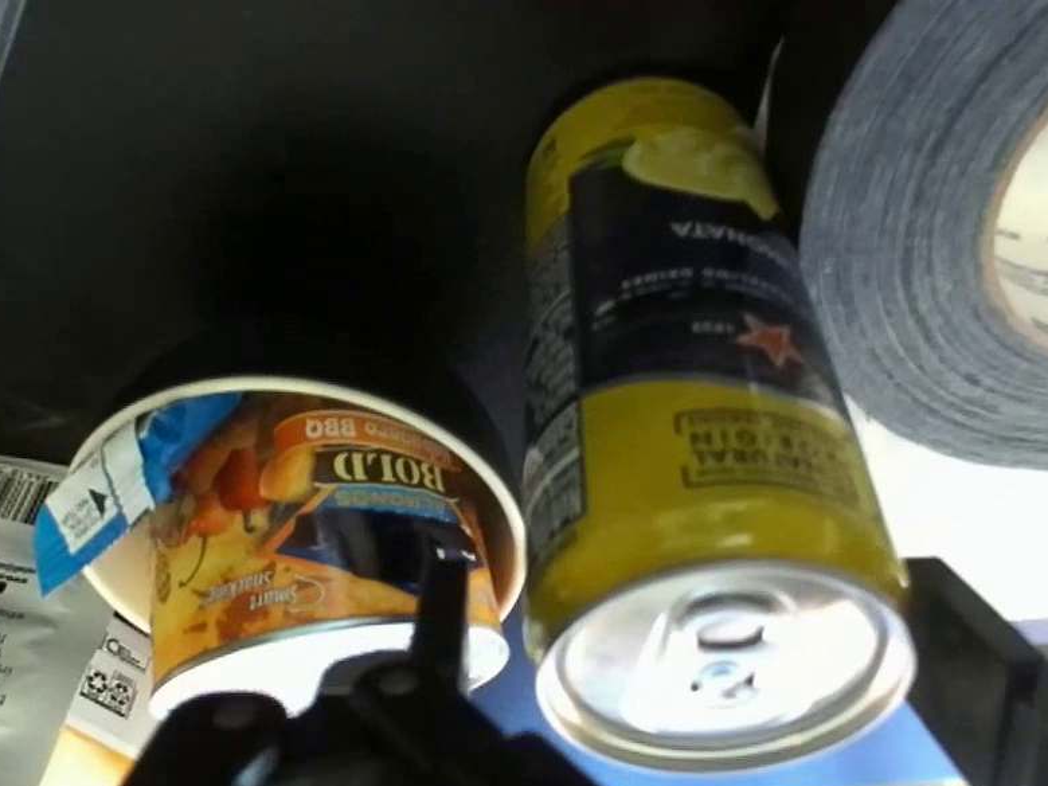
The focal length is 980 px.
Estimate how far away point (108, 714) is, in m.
0.35
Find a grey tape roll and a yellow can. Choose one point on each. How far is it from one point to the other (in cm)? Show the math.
Grey tape roll: at (1011, 398), depth: about 23.0 cm
Yellow can: at (699, 499), depth: about 13.6 cm
Offset across the image: about 9.4 cm
Depth offset = 23.0 - 13.6 = 9.4 cm
Distance = sqrt(offset across the image^2 + depth offset^2) = sqrt(9.4^2 + 9.4^2) = 13.3 cm
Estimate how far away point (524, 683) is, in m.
0.41
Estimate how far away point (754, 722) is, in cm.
15.4
